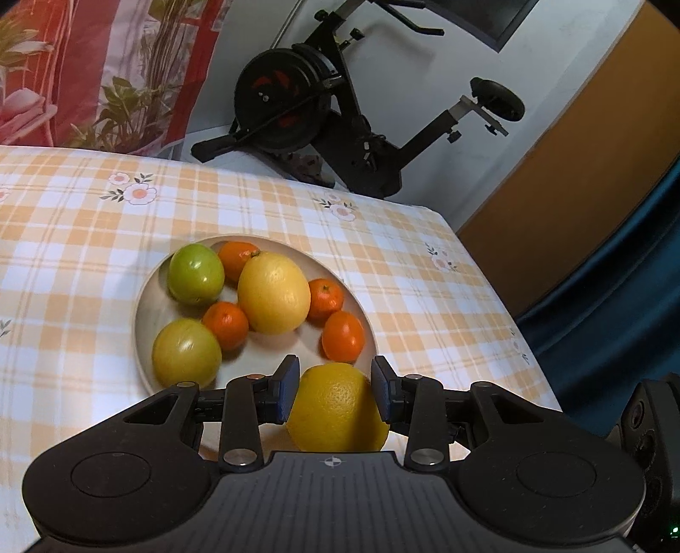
| distance from camera to the lemon at (x=272, y=290) | 224 millimetres |
| the beige plate at (x=263, y=352) observed depth | 242 millimetres |
| 3D distance between the beige plate at (x=263, y=352) and the lemon at (x=272, y=290) | 53 millimetres |
| the lemon at (x=272, y=290) width (real) | 52 millimetres |
